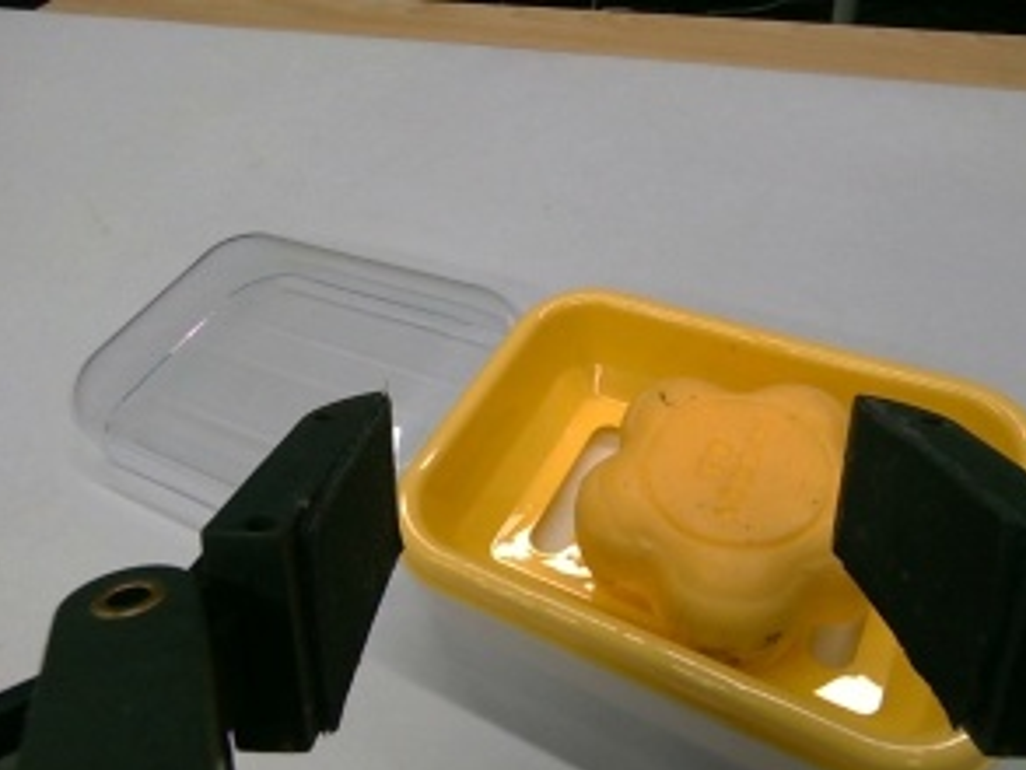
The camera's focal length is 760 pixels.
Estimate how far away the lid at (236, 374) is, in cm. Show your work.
True span ≈ 14.7 cm
Edge pixels: (82, 422), (497, 294)
Span in the image = √((497 - 82)² + (422 - 294)²) = 434 px
Depth = focal length × true span / span in the image = 760 × 14.7 / 434 = 25.7 cm
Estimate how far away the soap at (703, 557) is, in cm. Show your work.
True span ≈ 5.5 cm
Edge pixels: (696, 649), (717, 387)
Span in the image = √((717 - 696)² + (649 - 387)²) = 263 px
Depth = focal length × true span / span in the image = 760 × 5.5 / 263 = 15.9 cm
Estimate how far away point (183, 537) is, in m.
0.219
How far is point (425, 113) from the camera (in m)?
0.352
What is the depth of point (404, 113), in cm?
35.5
